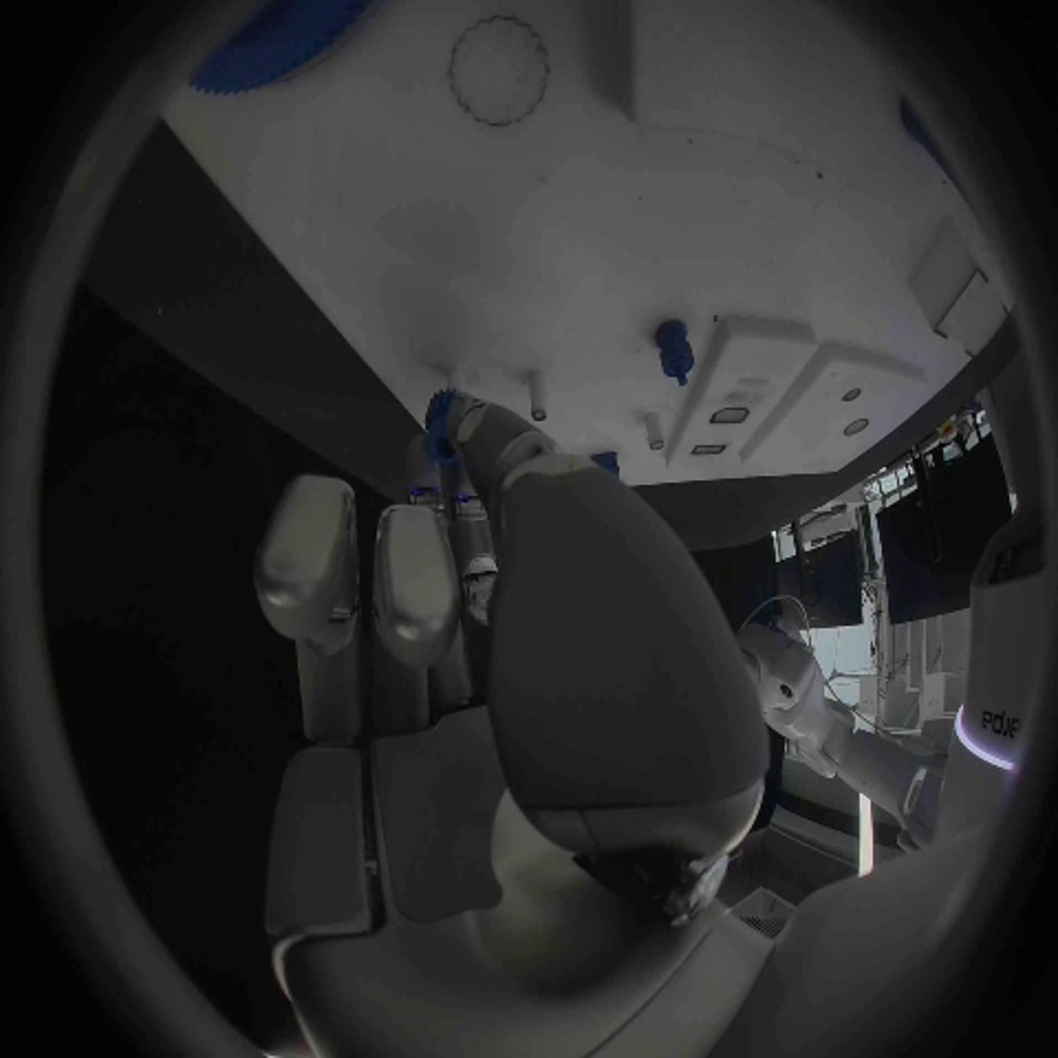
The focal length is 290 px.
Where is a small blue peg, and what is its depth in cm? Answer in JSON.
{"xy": [671, 342], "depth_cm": 10.4}
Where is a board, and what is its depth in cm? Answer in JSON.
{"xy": [618, 245], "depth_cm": 7.8}
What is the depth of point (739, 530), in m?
0.444
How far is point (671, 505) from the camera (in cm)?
32.5
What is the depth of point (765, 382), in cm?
11.6
